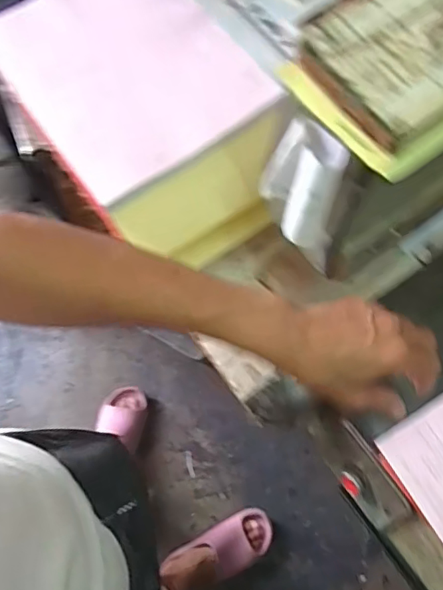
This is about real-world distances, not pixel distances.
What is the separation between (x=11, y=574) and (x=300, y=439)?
3.947ft

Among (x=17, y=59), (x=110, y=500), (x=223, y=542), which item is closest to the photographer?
(x=110, y=500)

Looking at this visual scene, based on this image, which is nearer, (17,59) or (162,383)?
(17,59)

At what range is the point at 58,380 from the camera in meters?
1.600

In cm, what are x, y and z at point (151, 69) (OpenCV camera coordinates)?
(-6.9, -23.5, 60.4)

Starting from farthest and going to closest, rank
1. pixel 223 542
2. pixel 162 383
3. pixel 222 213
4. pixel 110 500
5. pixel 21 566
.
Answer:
pixel 162 383
pixel 223 542
pixel 222 213
pixel 110 500
pixel 21 566

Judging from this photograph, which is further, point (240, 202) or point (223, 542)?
point (223, 542)

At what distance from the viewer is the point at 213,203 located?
556 mm

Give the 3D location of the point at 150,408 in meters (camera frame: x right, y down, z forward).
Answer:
(-0.189, 0.320, 1.499)

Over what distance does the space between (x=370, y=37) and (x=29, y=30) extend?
434 millimetres

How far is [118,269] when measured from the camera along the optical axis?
1.232 feet

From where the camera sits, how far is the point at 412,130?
333mm

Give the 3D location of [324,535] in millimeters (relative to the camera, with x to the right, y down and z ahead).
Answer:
(265, 622, 1303)

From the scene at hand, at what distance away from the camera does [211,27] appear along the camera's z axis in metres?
0.606

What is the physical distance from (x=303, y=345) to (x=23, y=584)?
227mm

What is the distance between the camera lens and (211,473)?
1.417 m

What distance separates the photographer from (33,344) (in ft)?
5.457

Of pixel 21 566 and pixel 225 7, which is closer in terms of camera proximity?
pixel 21 566

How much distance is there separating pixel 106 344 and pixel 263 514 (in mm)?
665

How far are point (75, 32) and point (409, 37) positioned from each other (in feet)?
1.295

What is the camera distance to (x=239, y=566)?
1.244 m

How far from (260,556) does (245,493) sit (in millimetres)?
158

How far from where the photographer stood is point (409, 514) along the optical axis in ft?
1.718
